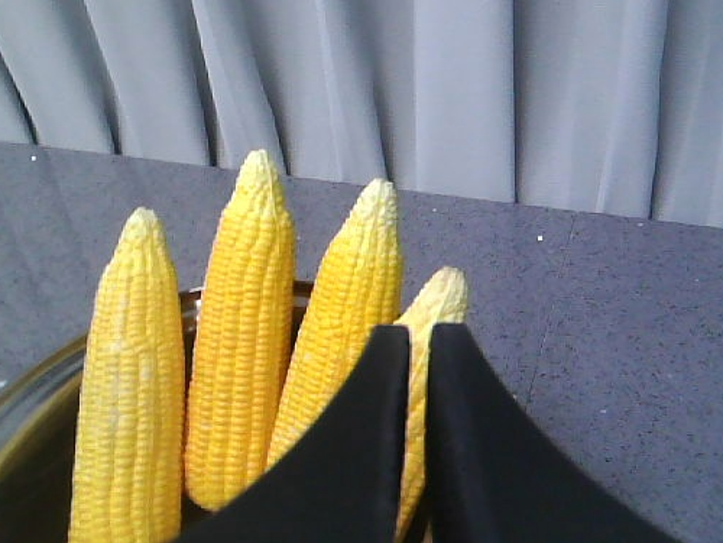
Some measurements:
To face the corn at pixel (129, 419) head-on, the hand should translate 13.6 cm to the left and 14.8 cm down.
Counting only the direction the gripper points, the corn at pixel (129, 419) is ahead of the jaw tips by 18.2 cm.
